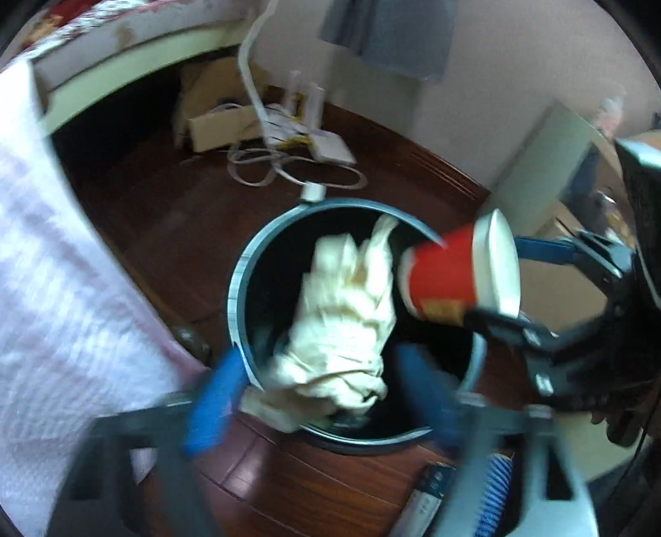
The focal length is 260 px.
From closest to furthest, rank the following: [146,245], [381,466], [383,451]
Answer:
1. [383,451]
2. [381,466]
3. [146,245]

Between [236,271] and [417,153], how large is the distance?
701mm

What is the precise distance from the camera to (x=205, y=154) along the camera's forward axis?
2.042ft

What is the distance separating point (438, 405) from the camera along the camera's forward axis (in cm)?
7.7

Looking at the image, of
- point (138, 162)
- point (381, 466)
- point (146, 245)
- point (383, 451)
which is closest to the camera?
point (383, 451)

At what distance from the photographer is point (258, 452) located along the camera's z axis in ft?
1.05

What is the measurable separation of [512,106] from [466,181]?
0.940 ft

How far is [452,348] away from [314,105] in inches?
26.94

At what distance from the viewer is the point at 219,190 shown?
0.56 meters

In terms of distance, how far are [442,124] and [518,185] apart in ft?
0.91

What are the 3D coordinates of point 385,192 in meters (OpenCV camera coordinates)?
(0.145, -0.200, 0.656)

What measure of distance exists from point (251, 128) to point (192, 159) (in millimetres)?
187

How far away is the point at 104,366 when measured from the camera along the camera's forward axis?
0.11 metres

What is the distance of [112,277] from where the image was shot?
0.10 meters

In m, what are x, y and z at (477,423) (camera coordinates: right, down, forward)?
(0.050, 0.051, 0.065)

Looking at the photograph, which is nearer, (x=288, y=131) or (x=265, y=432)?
(x=265, y=432)

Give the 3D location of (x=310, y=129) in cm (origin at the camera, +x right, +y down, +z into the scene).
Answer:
(-5.3, -39.7, 66.6)

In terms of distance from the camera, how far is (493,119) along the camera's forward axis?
502mm

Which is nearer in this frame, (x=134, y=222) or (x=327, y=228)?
(x=327, y=228)

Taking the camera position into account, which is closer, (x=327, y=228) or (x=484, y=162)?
(x=327, y=228)

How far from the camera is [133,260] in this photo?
0.43 metres

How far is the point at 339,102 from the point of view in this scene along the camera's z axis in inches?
28.28

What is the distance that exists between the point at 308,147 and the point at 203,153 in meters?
0.30
